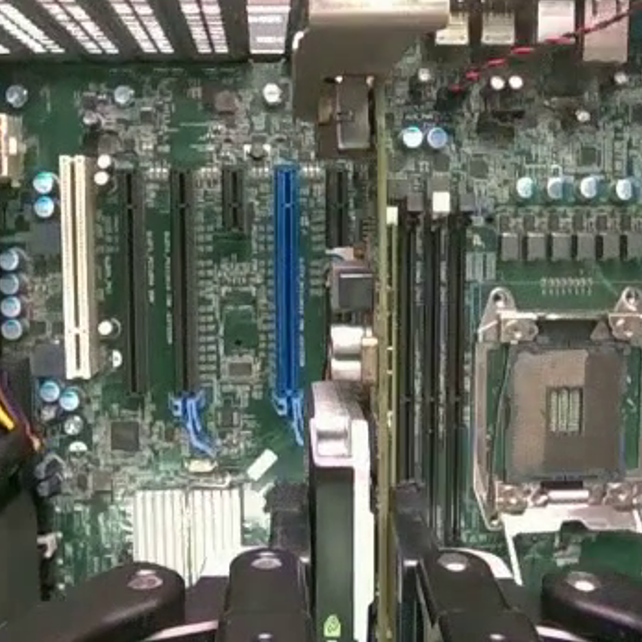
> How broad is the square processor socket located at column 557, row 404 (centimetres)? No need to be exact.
5cm
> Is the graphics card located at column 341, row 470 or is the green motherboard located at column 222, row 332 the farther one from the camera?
the green motherboard
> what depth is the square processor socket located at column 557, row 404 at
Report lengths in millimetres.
305mm
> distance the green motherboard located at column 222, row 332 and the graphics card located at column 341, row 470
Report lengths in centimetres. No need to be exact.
17cm
